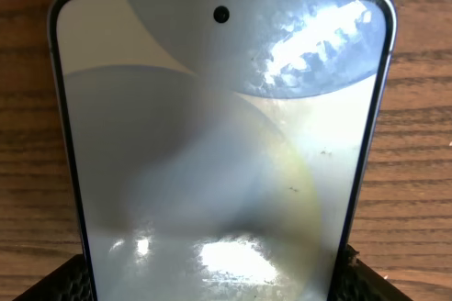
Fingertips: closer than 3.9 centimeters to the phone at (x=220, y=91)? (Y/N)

N

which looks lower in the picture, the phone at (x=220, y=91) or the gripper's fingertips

the gripper's fingertips

